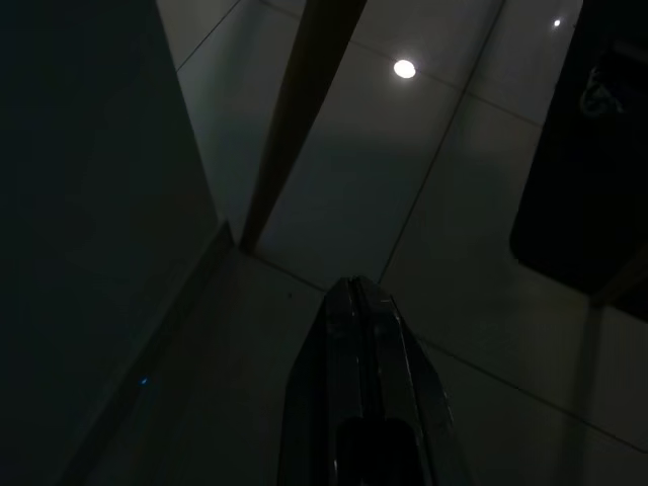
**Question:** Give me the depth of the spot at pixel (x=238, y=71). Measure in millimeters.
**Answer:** It's about 887 mm away.

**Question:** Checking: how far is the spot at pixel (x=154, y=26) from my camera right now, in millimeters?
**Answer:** The spot at pixel (x=154, y=26) sits about 323 mm away.

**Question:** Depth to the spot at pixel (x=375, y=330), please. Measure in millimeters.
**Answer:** It's about 80 mm away.

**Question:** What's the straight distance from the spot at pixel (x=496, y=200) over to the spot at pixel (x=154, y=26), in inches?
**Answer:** I'd say 28.2 in.

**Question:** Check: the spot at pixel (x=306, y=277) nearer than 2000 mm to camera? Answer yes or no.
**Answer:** Yes.

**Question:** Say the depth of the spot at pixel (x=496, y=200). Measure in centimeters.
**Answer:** The camera is 83.8 cm from the spot at pixel (x=496, y=200).

